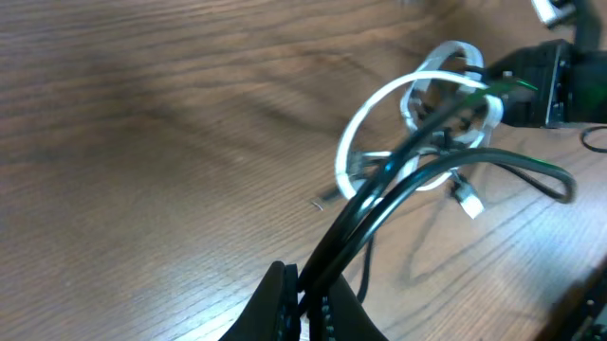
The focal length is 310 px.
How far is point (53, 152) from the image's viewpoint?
0.215 meters

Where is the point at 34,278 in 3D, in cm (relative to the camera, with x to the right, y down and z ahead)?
(-17.6, 7.0, 19.8)

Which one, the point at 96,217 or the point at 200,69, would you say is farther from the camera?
the point at 200,69

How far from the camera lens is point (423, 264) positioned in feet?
1.013

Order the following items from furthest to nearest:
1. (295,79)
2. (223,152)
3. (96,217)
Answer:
(295,79) → (223,152) → (96,217)

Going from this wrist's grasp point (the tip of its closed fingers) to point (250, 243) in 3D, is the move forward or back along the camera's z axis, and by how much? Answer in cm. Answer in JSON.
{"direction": "forward", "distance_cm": 15.7}

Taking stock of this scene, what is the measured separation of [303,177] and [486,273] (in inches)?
9.21

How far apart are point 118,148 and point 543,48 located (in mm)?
337

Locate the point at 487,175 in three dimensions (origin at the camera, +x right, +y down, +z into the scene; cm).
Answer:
(21.6, 0.6, 36.5)

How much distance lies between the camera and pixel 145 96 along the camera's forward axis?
0.799ft

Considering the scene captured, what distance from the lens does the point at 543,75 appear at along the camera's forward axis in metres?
0.238

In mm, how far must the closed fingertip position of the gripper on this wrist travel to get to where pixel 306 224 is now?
177

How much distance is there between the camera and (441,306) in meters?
0.307

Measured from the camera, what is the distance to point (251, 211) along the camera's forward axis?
0.257 meters

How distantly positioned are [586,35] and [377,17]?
0.189 meters

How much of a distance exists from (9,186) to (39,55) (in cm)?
9.7

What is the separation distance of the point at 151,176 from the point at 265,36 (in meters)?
0.165

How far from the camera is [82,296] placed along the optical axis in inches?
8.09

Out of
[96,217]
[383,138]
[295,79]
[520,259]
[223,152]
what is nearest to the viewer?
[96,217]

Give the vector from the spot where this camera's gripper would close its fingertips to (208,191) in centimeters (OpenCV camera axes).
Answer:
(-7.7, -1.7, 15.2)

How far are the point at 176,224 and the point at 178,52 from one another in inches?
5.65

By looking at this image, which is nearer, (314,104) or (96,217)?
(96,217)

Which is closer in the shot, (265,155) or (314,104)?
(265,155)

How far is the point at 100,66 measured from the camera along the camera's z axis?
0.235 meters

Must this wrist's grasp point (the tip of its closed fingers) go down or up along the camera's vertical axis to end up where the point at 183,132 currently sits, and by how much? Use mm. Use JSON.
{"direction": "up", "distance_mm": 65}

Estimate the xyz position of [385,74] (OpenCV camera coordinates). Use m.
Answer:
(0.088, -0.106, 0.337)

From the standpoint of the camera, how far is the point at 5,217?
199 mm
